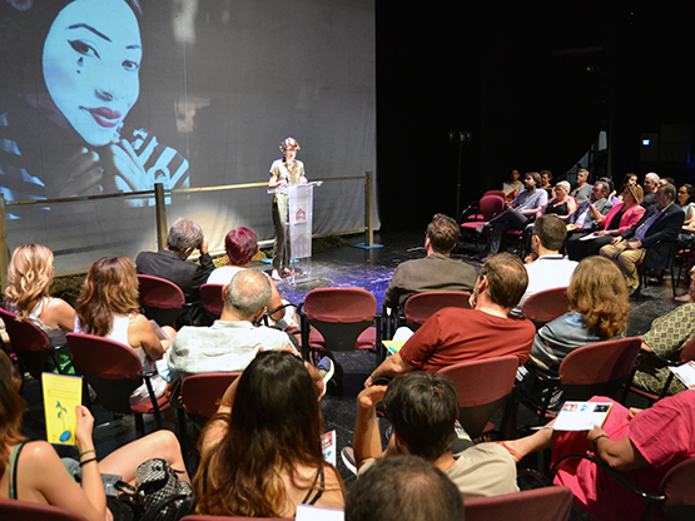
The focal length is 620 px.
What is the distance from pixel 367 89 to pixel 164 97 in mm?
3576

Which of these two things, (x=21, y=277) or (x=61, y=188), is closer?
(x=21, y=277)

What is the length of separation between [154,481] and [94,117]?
6060 mm

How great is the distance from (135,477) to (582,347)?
1.81 m

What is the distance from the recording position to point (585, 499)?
2140mm

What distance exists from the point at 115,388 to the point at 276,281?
164 inches

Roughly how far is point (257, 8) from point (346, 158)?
2.67 metres

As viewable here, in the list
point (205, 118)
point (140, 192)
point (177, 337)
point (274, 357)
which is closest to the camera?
point (274, 357)

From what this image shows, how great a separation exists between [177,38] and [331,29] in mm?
2553

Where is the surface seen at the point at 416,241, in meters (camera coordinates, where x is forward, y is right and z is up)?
(9.83, 1.08, 0.31)

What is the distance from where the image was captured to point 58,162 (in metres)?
6.89

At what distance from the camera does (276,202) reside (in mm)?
7167

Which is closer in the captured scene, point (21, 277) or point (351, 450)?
point (351, 450)

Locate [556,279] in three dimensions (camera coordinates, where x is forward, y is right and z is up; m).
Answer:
(3.88, 1.30, -0.12)

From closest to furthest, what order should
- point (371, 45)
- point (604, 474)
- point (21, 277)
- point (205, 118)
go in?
point (604, 474) < point (21, 277) < point (205, 118) < point (371, 45)

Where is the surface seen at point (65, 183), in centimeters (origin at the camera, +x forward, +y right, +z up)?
(698, -317, 87)

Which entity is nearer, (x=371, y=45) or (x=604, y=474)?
(x=604, y=474)

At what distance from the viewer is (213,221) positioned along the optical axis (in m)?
8.54

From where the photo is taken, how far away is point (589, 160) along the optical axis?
39.8 ft

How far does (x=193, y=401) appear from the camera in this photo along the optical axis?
2.47 meters

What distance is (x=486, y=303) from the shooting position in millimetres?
2675

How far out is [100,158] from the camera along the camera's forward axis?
724cm

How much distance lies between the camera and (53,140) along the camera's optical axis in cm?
681
